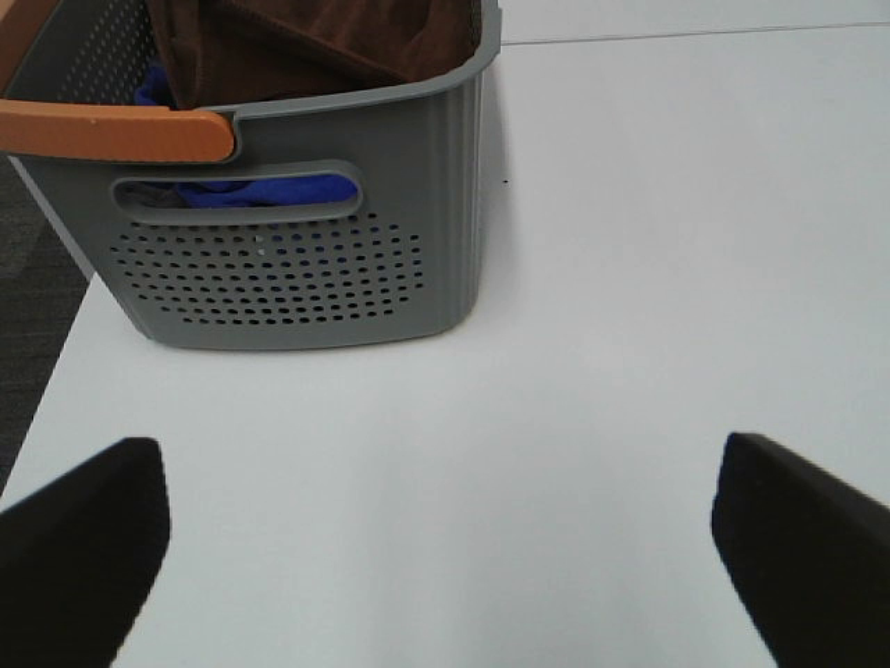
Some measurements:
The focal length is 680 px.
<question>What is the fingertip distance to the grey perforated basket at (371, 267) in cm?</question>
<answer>28.3 centimeters</answer>
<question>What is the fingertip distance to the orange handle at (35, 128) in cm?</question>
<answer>28.7 centimeters</answer>
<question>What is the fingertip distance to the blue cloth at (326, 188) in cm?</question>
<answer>26.2 centimeters</answer>
